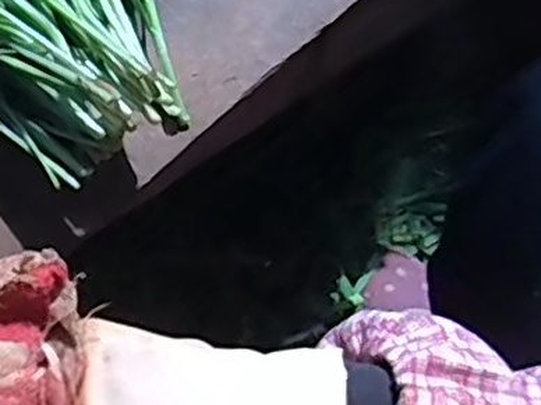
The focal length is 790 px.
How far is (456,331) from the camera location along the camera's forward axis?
1.190 feet

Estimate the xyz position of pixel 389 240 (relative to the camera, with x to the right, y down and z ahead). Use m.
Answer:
(0.119, 0.035, 0.870)

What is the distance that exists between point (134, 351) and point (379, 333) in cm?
10.9

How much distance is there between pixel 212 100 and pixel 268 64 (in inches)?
1.74

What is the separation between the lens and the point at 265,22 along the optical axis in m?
0.507

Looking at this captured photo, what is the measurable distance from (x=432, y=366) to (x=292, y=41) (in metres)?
0.244

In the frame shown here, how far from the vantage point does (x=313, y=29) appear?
1.691 ft

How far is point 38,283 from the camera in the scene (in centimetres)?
31.1

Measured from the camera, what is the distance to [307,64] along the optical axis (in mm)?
735

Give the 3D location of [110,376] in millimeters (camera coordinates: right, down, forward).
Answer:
(-66, 70, 323)

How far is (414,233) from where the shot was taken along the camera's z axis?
2.891 feet

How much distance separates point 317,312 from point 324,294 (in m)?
0.022

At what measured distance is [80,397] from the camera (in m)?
0.321

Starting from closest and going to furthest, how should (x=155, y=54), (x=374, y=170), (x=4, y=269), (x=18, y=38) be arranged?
(x=4, y=269)
(x=18, y=38)
(x=155, y=54)
(x=374, y=170)

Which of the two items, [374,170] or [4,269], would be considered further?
[374,170]

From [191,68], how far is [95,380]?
0.766 ft

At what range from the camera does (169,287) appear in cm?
73.4

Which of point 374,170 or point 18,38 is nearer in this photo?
point 18,38

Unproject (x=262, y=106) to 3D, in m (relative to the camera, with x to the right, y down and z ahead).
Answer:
(-0.009, -0.090, 0.729)

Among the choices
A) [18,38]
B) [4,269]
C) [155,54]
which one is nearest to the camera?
[4,269]

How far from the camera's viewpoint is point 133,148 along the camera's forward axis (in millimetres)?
475

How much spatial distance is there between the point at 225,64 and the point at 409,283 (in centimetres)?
40.1
